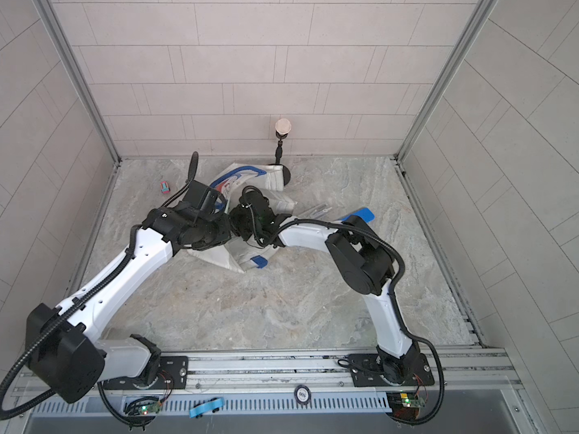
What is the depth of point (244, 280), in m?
0.90
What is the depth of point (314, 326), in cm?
81.7
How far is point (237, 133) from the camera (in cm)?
117.7
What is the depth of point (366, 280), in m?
0.54
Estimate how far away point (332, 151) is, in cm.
125.9
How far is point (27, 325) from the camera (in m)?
0.40
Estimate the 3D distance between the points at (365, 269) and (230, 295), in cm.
44.5
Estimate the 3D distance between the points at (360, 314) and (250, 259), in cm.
34.1
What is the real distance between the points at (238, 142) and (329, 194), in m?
0.41
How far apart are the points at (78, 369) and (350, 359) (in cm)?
63.2
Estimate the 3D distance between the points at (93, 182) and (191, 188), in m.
0.65
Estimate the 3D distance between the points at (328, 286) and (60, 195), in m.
0.84
